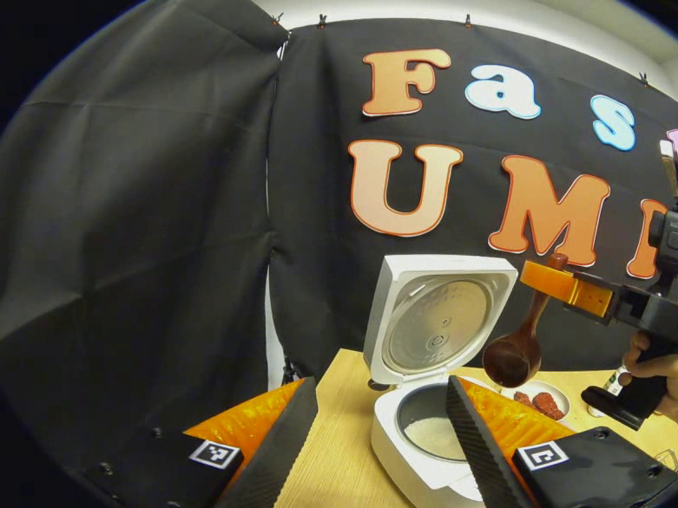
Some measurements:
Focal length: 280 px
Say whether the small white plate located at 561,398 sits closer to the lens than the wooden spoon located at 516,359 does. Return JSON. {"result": false}
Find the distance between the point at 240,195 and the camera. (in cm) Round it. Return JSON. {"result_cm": 77}
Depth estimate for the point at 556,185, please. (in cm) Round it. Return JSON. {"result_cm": 58}
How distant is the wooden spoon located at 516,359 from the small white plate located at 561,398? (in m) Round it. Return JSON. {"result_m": 0.47}
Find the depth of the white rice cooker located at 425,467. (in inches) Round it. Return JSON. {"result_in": 9}
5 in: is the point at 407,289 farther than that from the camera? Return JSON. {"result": true}
